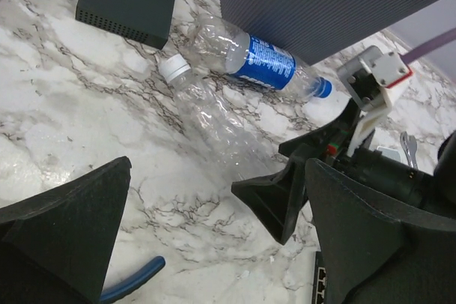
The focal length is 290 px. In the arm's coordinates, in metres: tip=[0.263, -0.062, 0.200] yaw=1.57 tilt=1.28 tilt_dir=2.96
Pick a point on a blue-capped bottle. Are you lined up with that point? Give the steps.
Blue-capped bottle: at (227, 49)
Where the gripper would land if lowered straight down: (133, 201)
Offset right in the image: about 0.081 m
Offset up in the image: about 0.182 m
Image right, in the arm's axes = (cos(yaw), sin(yaw)) = (cos(1.57), sin(1.57)) = (0.001, 1.000)
Image up, in the arm's axes = (-sin(yaw), cos(yaw)) = (-1.000, 0.001)
Move = offset right * image right + offset up * image up = 0.081 * (0.001, 1.000) + 0.182 * (-1.000, 0.001) = (-0.182, 0.081) m
Target = tip + move = (0.263, -0.062) + (-0.182, 0.081) = (0.081, 0.019) m
Length of the move = sqrt((-0.182)^2 + 0.081^2) = 0.199 m
Lined up (within 0.02 m)? 0.199 >= 0.02, so no
